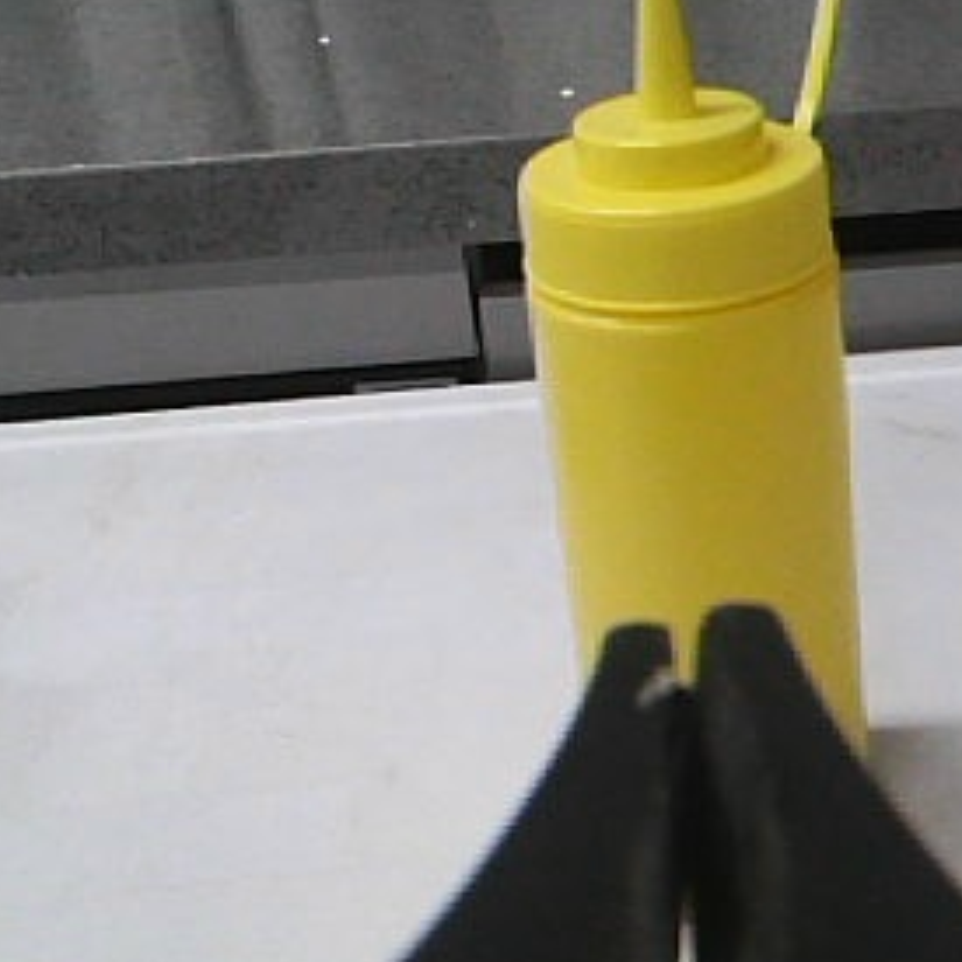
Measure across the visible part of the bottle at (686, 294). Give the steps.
Real size ≈ 5.9 cm
Endpoints: (531, 292), (839, 297)
Apparent size = √((839 − 531)² + (297 − 292)²) = 308 px
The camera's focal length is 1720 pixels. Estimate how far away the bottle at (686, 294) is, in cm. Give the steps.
Depth = focal length × real size ÷ apparent size = 1720 × 5.9 ÷ 308 = 32.9 cm
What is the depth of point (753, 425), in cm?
32.6
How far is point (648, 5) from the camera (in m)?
0.323
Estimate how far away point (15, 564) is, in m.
0.546
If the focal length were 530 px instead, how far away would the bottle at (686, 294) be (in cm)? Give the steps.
Depth = focal length × real size ÷ apparent size = 530 × 5.9 ÷ 308 = 10.2 cm
